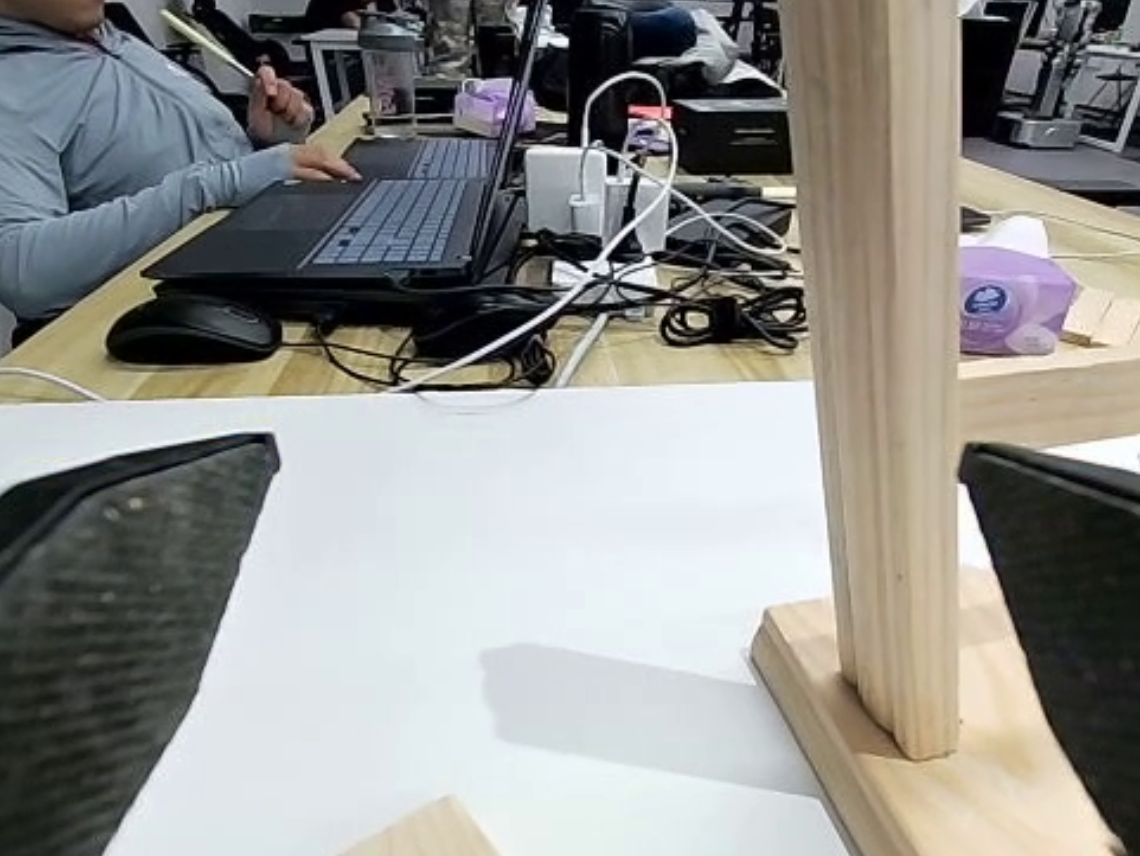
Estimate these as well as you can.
In this photo, of the laptop at (382,231) and the tissue pack at (1015,295), the more distant one is the laptop.
The vector from the mouse at (178,326) to the tissue pack at (1015,295) has a length of 23.7 in.
The distance from the camera to the mouse at (178,326) is 20.0 in.
